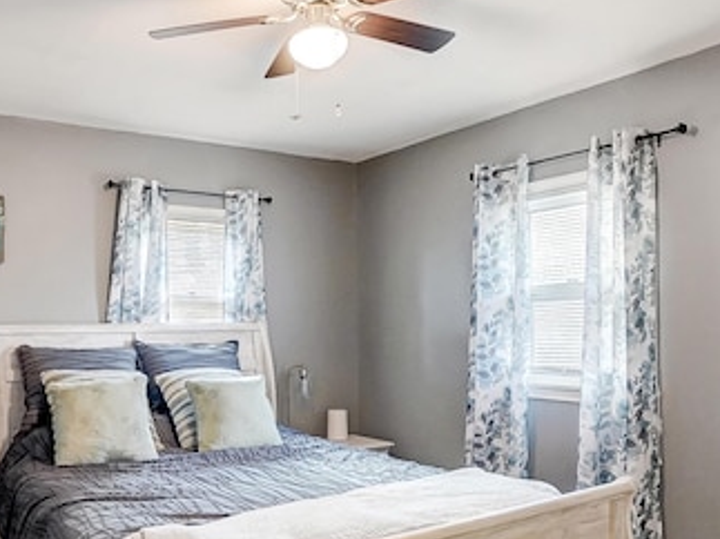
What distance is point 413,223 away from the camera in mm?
4421

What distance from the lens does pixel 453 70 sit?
10.7 feet

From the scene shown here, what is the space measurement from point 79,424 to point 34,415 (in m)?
0.38

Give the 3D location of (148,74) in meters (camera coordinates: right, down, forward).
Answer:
(-0.97, -0.87, 3.05)

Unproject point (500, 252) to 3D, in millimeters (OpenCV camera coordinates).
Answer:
(723, -73, 3806)

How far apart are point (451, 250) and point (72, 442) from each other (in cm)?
241

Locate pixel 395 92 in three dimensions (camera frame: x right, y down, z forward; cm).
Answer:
(15, -86, 350)

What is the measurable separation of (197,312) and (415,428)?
5.07 feet

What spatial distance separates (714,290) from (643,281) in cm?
27

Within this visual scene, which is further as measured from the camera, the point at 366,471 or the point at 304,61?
the point at 366,471

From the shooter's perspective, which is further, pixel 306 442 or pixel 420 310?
pixel 420 310

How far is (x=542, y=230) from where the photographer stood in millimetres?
3736

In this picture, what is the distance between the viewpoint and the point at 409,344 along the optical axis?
4.38m

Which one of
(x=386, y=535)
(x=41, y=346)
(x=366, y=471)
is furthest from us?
(x=41, y=346)

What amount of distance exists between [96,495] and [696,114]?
2875 millimetres

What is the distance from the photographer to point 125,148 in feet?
12.6

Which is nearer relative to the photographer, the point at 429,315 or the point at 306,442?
the point at 306,442

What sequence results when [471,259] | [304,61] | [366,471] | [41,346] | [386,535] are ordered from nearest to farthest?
[386,535], [304,61], [366,471], [41,346], [471,259]

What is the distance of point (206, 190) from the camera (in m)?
4.12

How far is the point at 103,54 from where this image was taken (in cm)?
281

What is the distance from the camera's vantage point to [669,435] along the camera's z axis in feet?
10.2

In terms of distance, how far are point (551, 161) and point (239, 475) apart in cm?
224

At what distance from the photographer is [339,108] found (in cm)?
369
